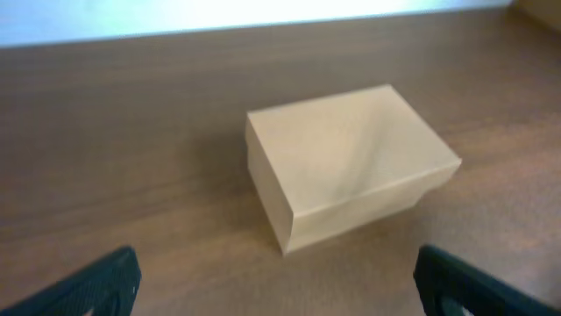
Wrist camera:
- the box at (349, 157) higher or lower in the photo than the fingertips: higher
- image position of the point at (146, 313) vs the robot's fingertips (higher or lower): lower
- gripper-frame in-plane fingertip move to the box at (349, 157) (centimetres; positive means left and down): -6.9, 5.3
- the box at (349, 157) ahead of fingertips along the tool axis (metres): 0.187
